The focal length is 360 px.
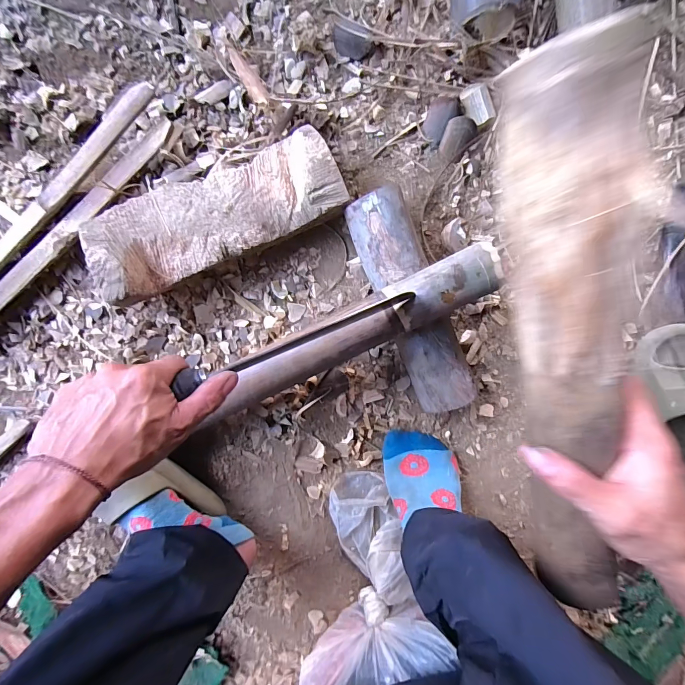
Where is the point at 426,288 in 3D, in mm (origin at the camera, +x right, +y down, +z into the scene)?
(87, -56, 371)

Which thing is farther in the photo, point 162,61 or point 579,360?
point 162,61

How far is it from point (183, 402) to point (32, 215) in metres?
0.347

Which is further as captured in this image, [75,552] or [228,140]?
[75,552]

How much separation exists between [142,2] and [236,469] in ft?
1.918

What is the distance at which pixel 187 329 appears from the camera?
1.516 ft

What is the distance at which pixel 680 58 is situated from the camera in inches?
18.25

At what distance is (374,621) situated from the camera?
0.469m

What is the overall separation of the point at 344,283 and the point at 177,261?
0.201 metres

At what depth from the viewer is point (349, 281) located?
469 millimetres

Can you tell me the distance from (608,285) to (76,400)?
339 mm

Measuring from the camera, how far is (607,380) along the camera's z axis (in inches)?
8.37

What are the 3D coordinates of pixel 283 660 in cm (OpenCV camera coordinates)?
(-8.5, 45.9, 51.7)

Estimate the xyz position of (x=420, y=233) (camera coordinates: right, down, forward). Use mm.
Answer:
(101, -141, 463)

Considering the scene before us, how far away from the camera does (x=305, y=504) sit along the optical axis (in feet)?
1.624

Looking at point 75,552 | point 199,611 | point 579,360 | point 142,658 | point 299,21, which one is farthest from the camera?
point 75,552

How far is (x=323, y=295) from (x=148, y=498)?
311 mm

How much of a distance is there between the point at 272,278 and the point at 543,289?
0.333 m

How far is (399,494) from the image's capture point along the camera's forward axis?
45.8cm

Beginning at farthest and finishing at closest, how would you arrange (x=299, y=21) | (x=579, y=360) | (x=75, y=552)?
1. (x=75, y=552)
2. (x=299, y=21)
3. (x=579, y=360)

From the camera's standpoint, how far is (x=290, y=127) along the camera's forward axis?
1.415ft

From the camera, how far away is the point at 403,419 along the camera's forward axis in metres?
0.492

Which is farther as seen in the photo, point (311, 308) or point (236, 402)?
point (311, 308)
